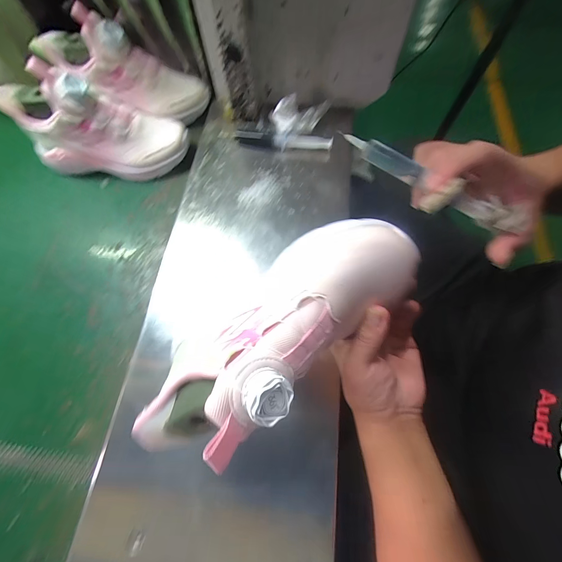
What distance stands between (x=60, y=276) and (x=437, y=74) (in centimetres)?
124.4

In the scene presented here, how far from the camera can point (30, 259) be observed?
1.294 ft

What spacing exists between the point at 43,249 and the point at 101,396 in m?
0.240

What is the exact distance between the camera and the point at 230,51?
339 millimetres

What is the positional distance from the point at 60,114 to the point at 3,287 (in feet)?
0.818

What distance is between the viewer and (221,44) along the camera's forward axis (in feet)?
1.089

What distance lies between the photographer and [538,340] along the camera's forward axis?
226 mm

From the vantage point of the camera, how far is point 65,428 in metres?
0.313

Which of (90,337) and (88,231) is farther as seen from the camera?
(88,231)

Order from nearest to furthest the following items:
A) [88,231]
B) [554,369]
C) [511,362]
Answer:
1. [554,369]
2. [511,362]
3. [88,231]

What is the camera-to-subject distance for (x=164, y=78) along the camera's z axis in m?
0.422

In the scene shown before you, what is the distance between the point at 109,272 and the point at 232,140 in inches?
10.24

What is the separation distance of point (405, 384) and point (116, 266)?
0.383 meters

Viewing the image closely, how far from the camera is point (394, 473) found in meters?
0.218

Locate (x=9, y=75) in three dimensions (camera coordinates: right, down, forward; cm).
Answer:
(-42.1, -31.9, 42.4)

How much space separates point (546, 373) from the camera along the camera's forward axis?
217mm

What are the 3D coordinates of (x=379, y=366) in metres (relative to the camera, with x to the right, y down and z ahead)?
(0.079, 0.068, 0.219)

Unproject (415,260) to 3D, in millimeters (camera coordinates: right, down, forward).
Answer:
(96, -15, 196)

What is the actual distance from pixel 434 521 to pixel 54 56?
70.0 cm

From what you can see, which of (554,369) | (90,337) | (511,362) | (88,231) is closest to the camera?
(554,369)

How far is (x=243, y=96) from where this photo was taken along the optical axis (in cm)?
39.4

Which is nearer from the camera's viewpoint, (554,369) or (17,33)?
(554,369)

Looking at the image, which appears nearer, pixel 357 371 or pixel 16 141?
pixel 357 371
